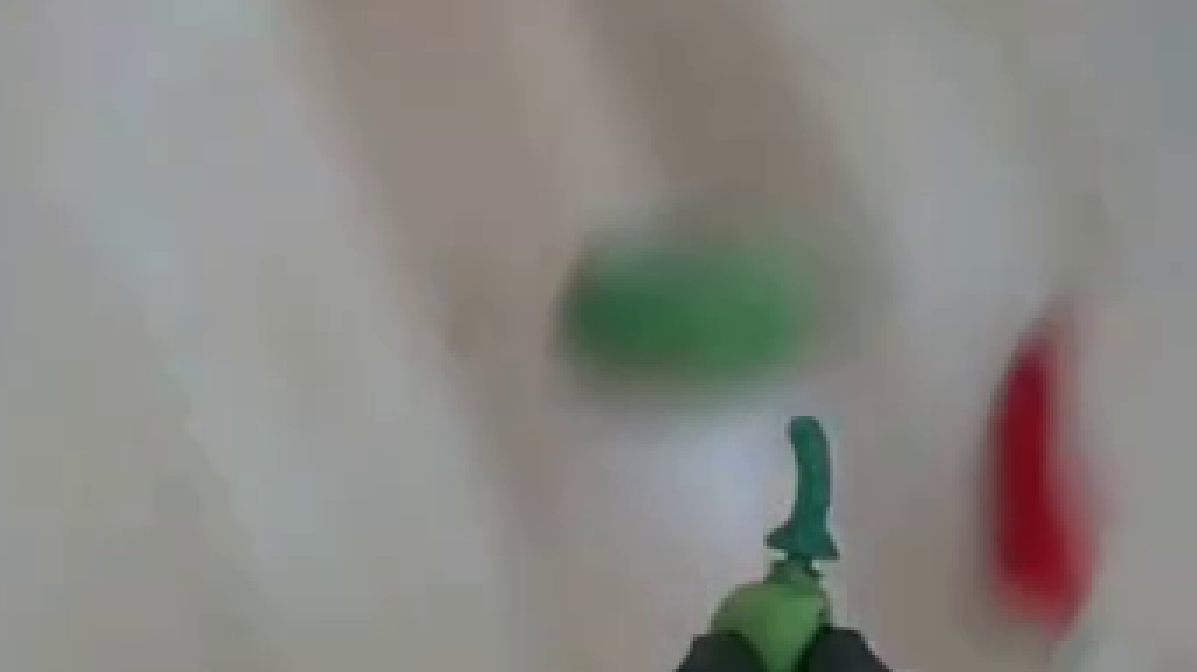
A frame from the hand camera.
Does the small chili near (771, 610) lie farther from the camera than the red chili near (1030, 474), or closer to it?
Closer.
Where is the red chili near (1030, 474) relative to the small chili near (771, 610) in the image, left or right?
Right.
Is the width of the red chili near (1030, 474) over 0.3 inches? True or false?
True.
